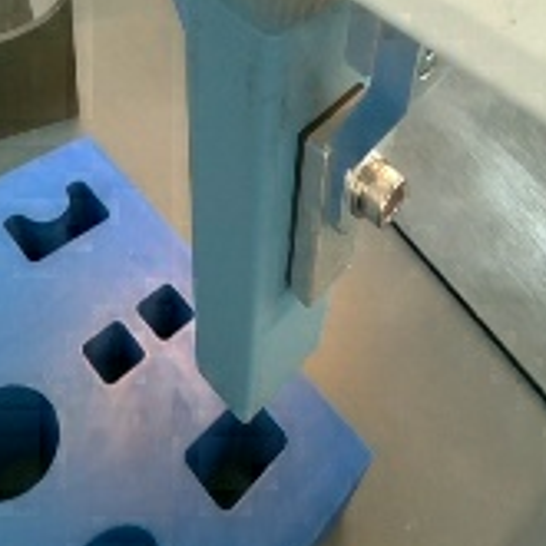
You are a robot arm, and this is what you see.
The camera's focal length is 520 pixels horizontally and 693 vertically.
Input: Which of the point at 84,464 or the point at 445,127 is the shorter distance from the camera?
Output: The point at 84,464
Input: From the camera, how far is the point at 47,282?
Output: 258 mm
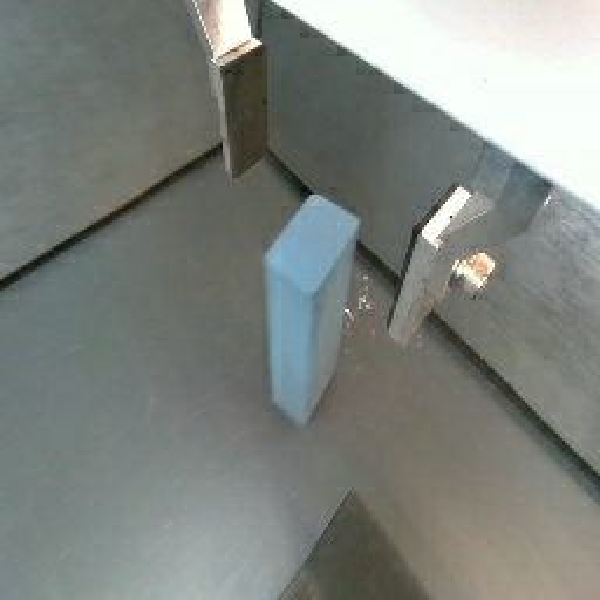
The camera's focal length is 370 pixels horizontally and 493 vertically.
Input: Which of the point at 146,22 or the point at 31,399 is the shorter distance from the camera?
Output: The point at 31,399
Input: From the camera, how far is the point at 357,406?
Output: 234 mm
